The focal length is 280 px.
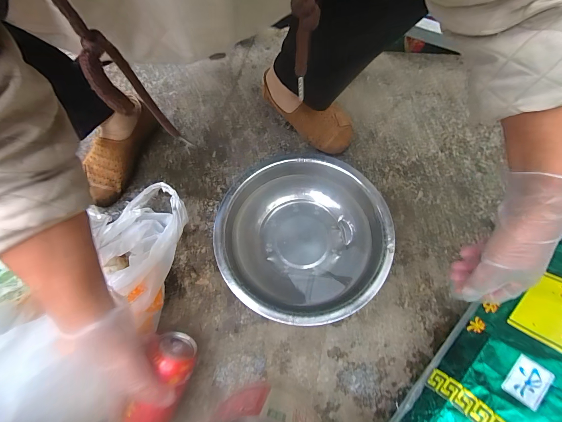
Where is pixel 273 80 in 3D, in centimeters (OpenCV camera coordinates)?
(-1.6, -26.4, 55.9)

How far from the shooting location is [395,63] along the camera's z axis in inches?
26.62

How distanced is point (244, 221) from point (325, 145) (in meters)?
0.224

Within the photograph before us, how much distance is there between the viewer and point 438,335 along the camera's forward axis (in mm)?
431

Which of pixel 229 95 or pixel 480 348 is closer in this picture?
pixel 480 348

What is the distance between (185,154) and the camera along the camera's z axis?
1.910ft

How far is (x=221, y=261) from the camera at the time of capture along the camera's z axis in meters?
0.423

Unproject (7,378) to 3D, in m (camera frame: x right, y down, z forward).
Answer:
(-0.310, 0.190, 0.313)

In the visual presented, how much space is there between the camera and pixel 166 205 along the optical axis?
539 millimetres

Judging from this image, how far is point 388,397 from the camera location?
15.88 inches

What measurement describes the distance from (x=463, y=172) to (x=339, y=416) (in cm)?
49.0

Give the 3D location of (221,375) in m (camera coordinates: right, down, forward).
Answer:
(-0.090, 0.250, 0.422)

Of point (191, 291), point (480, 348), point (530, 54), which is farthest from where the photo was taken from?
point (191, 291)

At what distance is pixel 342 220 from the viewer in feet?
1.622

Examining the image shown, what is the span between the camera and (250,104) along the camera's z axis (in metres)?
0.633

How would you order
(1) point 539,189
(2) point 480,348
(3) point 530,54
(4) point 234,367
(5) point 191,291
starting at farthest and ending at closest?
(5) point 191,291 > (4) point 234,367 > (2) point 480,348 > (1) point 539,189 > (3) point 530,54

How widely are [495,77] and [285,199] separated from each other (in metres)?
0.337

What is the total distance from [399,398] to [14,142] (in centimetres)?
52.9

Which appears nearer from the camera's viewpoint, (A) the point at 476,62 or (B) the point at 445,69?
(A) the point at 476,62

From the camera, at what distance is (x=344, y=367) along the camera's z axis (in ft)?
1.382

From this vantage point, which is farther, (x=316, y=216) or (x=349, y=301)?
(x=316, y=216)

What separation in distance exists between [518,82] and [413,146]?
348 millimetres

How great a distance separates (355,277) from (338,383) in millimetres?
158
